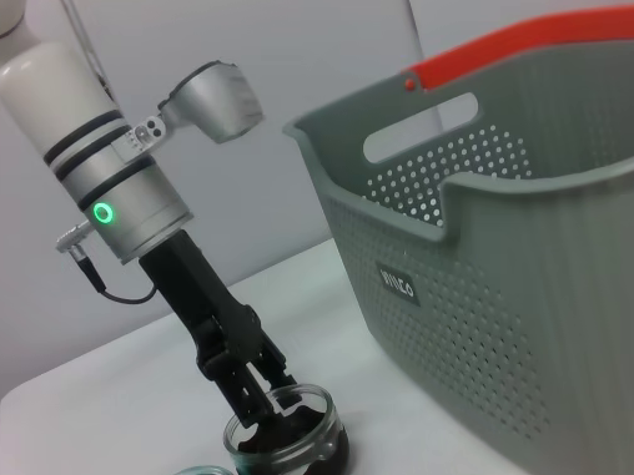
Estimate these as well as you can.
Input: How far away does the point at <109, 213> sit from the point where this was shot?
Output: 448 mm
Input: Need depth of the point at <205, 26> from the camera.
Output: 830 mm
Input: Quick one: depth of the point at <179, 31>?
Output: 822 mm
